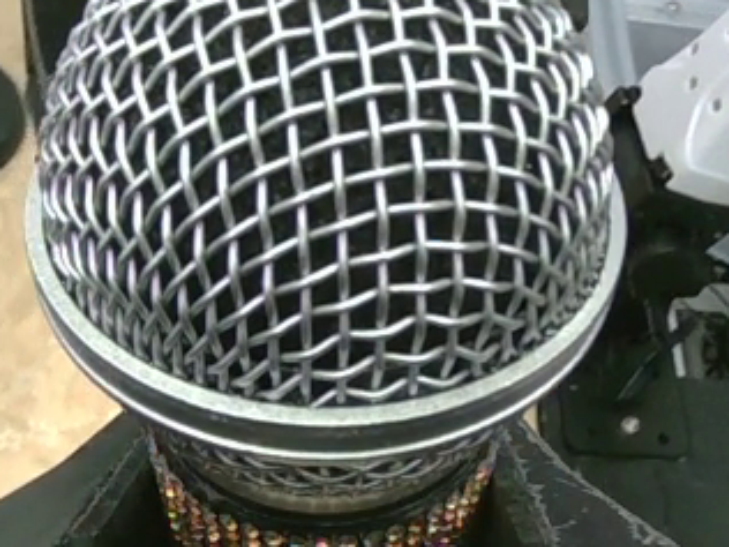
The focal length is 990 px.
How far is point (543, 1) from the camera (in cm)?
8.4
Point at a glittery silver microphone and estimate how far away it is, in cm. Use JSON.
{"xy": [328, 213], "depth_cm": 7.2}
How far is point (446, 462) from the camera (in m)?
0.089
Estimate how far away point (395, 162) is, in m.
0.072
